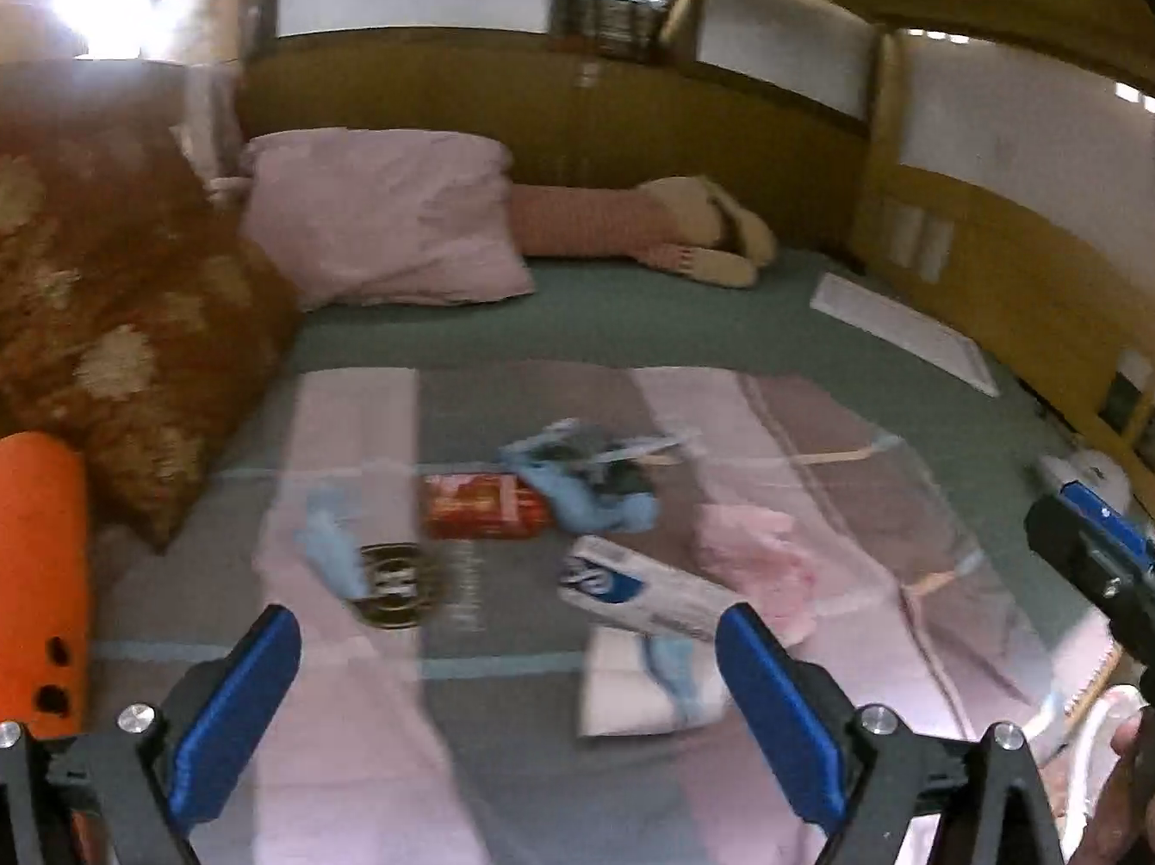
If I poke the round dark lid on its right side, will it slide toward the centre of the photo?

no

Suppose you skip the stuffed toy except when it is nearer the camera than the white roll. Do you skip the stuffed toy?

yes

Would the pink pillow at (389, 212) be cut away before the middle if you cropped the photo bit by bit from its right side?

no

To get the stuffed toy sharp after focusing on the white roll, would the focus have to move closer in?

no

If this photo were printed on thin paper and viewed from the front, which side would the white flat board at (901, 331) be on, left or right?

right

